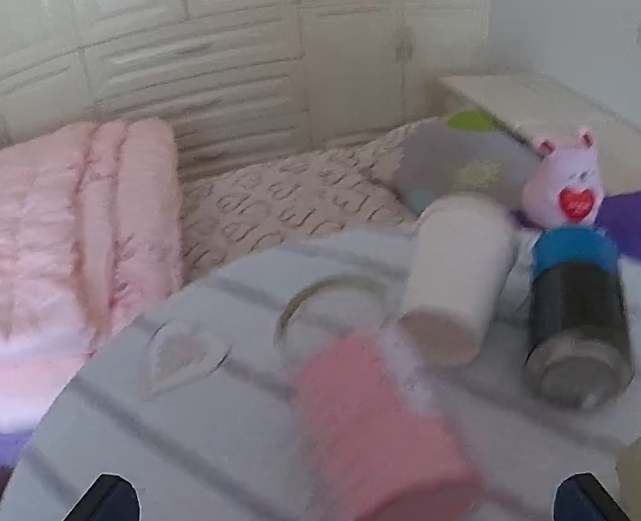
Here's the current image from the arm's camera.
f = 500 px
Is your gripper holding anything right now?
No, the dark gripper tips at the bottom of the view are apart with nothing held between them.
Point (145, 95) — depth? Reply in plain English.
Around 170 cm.
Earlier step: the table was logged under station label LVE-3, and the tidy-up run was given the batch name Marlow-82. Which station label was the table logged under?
The table was logged under station label LVE-3.
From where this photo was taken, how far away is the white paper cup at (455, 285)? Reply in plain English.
The white paper cup at (455, 285) sits about 28 cm away.
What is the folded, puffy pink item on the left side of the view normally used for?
It looks like a quilt or padded bedding, which is normally used to keep someone warm in bed.
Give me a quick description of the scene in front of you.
A round table with a white, grey-striped surface holds a pink cylindrical object, a white cylinder, a dark container with a blue end, a ring and a heart-shaped item. Behind it are pink folded bedding, a patterned bed surface, a grey cushion and a small pink plush-like toy with a red heart. White panelled cabinets stand in the background.
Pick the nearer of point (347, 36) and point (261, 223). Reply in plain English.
Point (261, 223), I think.
